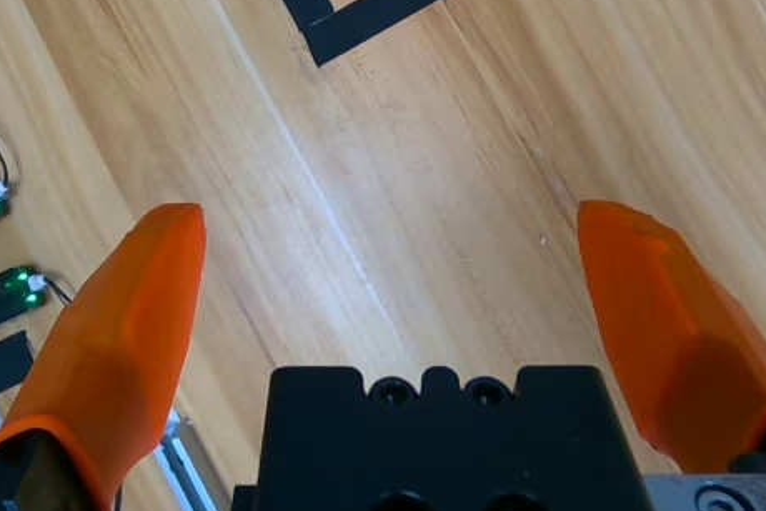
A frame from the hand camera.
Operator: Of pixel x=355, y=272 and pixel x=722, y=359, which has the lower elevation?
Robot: pixel x=355, y=272
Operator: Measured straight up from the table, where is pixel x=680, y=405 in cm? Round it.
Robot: 20
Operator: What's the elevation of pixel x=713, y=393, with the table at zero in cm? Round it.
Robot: 21
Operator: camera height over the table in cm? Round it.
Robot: 31
